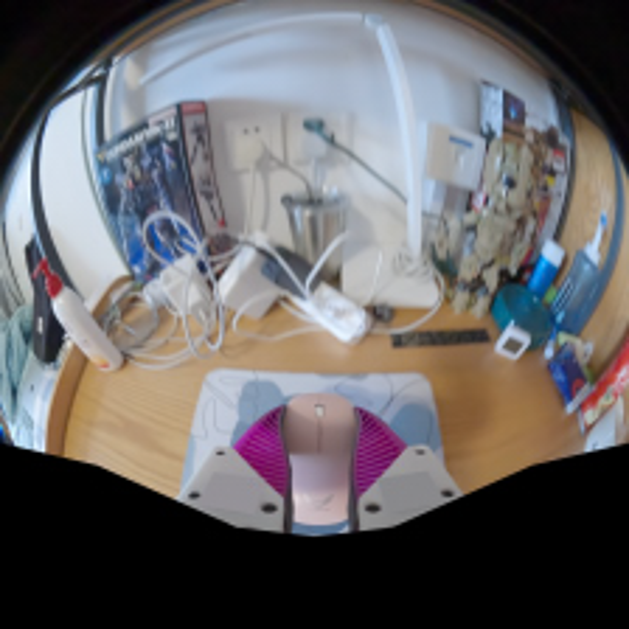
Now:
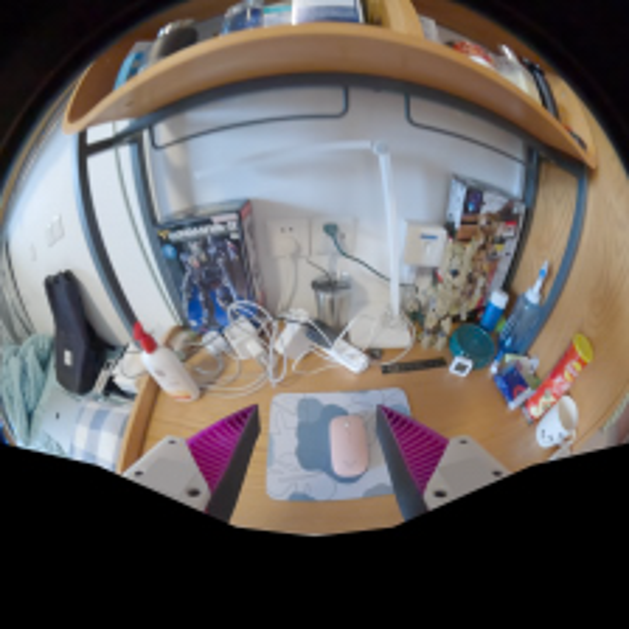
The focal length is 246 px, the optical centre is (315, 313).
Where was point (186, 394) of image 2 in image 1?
[103, 361]
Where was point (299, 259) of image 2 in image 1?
[270, 173]
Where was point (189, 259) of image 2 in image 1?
[124, 180]
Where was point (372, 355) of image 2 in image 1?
[376, 315]
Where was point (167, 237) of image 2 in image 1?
[104, 158]
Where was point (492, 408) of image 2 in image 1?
[547, 411]
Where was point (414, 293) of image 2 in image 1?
[441, 229]
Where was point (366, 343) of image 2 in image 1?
[367, 296]
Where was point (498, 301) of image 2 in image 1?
[553, 256]
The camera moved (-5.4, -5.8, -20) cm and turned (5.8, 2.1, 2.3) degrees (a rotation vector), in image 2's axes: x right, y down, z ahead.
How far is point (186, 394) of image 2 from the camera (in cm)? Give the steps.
In image 1: (103, 361)
Lens distortion: too large to triangulate
Estimated depth ≈ 43.0 cm
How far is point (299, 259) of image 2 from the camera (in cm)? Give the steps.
In image 1: (270, 173)
Lens distortion: too large to triangulate
Estimated depth ≈ 54.5 cm
